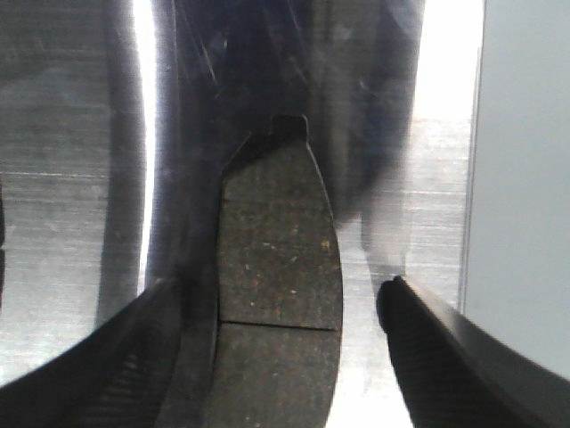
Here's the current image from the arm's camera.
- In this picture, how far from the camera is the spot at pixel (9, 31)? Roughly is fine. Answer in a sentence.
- The distance between the lens and the spot at pixel (9, 31) is 120 mm.
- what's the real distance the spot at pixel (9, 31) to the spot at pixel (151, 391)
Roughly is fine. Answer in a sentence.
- As the crow flies, the spot at pixel (9, 31) to the spot at pixel (151, 391) is 102 mm.
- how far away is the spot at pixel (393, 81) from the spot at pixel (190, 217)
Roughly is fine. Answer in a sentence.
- From the spot at pixel (190, 217) to the spot at pixel (393, 81) it is 67 mm.
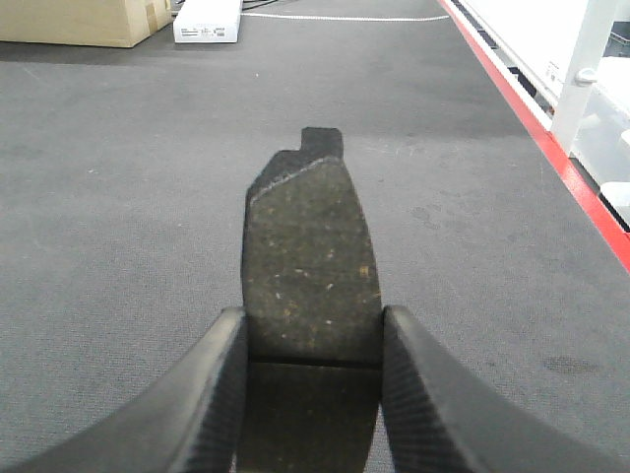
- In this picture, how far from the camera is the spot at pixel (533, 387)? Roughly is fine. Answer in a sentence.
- The distance between the lens and the spot at pixel (533, 387) is 361 mm.
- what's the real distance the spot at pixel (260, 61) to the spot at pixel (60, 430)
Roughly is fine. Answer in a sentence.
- As the crow flies, the spot at pixel (260, 61) to the spot at pixel (60, 430) is 806 mm.
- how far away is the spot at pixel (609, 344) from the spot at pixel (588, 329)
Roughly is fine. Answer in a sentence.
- From the spot at pixel (588, 329) to the spot at pixel (609, 344) it is 19 mm.
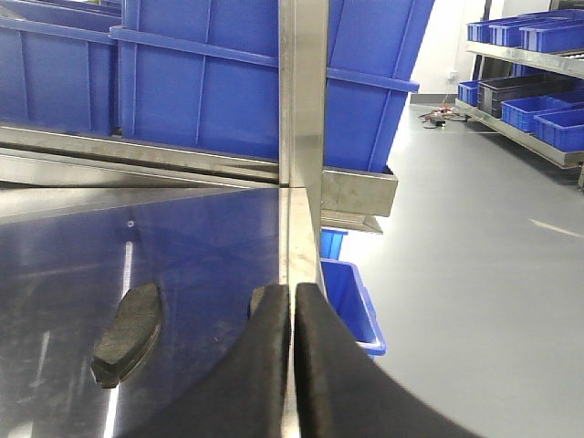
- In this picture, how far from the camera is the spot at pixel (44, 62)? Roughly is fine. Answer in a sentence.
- The distance between the lens and the spot at pixel (44, 62) is 688 mm.
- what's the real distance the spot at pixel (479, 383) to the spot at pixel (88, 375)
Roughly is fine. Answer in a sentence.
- As the crow flies, the spot at pixel (479, 383) to the spot at pixel (88, 375) is 1321 mm.
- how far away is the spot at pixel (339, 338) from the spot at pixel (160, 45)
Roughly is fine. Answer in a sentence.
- From the spot at pixel (160, 45) to the spot at pixel (339, 338) it is 628 mm.
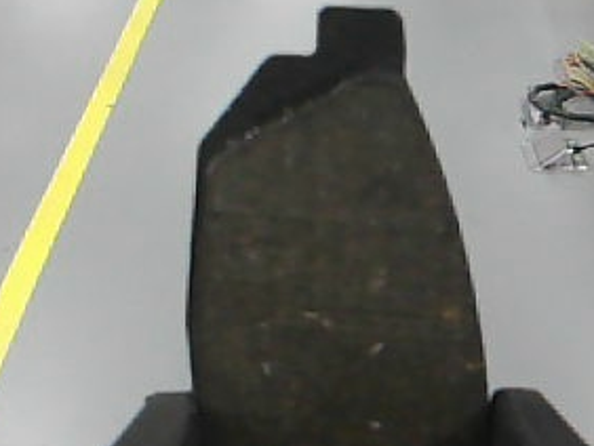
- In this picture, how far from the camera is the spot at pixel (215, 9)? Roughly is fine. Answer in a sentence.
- The distance between the lens and the spot at pixel (215, 9) is 2602 mm.
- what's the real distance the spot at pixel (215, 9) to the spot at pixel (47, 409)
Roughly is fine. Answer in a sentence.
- As the crow flies, the spot at pixel (215, 9) to the spot at pixel (47, 409) is 1379 mm.
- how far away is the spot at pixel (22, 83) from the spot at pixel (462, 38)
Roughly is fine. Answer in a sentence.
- From the spot at pixel (462, 38) to the spot at pixel (22, 83) it is 1016 mm.
